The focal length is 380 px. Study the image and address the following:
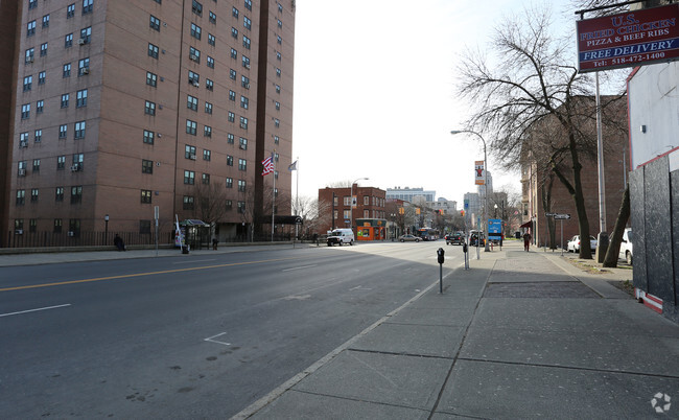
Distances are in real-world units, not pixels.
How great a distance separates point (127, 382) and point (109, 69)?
3801cm

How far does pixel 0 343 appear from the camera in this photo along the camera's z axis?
17.7ft

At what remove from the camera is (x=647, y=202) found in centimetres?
782

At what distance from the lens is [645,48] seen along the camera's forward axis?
6.48 m

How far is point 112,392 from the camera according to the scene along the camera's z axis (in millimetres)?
3932

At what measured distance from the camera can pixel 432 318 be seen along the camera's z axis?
7105 mm

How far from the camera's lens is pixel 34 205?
3847cm

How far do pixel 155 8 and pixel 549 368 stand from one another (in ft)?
149

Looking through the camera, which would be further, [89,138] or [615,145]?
[89,138]

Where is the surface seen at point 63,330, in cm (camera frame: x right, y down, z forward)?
(-444, 194, 609)

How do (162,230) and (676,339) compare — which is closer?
(676,339)

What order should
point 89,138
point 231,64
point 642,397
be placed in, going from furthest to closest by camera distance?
point 231,64, point 89,138, point 642,397

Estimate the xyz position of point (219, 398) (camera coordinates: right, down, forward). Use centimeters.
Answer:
(-122, 192, 385)

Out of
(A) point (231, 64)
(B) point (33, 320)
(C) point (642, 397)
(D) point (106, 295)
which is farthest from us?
(A) point (231, 64)

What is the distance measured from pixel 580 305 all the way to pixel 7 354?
32.3 feet

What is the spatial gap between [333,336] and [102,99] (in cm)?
3644

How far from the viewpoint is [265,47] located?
5766 centimetres

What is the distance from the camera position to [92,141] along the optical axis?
3369cm

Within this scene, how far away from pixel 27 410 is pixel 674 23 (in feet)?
33.6

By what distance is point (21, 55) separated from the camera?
40.7 meters

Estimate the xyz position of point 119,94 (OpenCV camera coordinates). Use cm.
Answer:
(-2029, -1065, 3497)

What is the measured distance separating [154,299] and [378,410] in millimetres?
7235

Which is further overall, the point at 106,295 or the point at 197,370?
the point at 106,295
